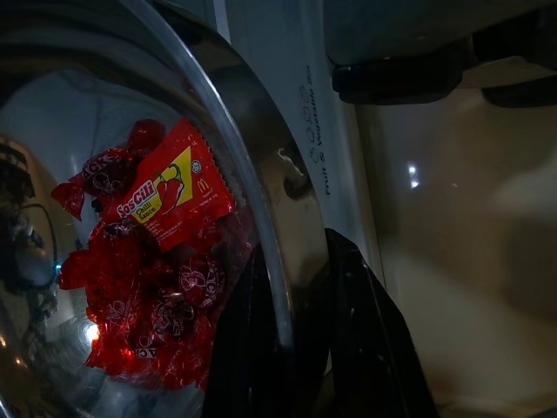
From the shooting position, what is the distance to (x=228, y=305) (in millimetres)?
74

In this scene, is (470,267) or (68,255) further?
(470,267)

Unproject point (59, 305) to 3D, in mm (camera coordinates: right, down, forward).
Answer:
(-109, 48, 173)

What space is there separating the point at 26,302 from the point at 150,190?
0.325ft

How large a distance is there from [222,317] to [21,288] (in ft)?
0.493

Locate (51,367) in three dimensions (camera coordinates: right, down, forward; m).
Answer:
(-0.110, 0.076, 0.169)

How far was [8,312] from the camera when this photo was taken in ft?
0.551

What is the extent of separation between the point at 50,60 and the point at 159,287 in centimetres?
9.3

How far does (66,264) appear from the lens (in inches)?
6.14

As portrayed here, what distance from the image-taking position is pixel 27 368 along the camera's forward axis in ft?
0.551

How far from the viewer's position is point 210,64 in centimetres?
7.0

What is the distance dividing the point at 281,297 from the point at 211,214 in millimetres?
59

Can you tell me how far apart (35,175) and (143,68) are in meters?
0.090

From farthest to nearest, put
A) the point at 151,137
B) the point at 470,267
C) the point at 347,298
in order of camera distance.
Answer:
the point at 470,267, the point at 151,137, the point at 347,298

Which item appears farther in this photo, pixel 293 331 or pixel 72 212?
pixel 72 212

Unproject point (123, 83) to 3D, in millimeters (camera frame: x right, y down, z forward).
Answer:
(-57, -45, 127)

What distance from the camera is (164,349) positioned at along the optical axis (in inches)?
5.42

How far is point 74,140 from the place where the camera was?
153 mm

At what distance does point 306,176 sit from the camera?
0.263 feet

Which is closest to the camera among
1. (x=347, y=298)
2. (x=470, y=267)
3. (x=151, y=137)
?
(x=347, y=298)

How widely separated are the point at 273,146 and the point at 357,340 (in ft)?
0.136

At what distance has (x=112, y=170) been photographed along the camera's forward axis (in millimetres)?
140
